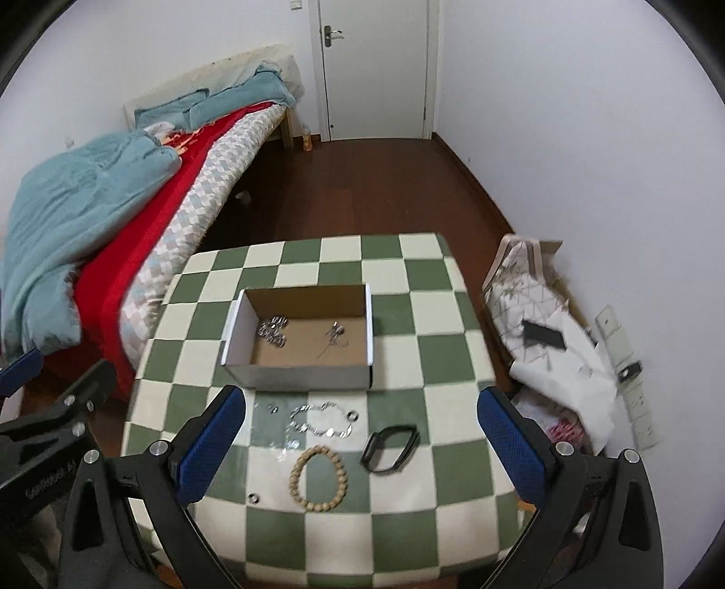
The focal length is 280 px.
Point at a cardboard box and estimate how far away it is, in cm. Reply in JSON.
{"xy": [348, 307], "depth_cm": 39.4}
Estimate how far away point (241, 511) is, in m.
0.245
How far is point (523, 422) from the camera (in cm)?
7.6
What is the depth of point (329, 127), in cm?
188.4
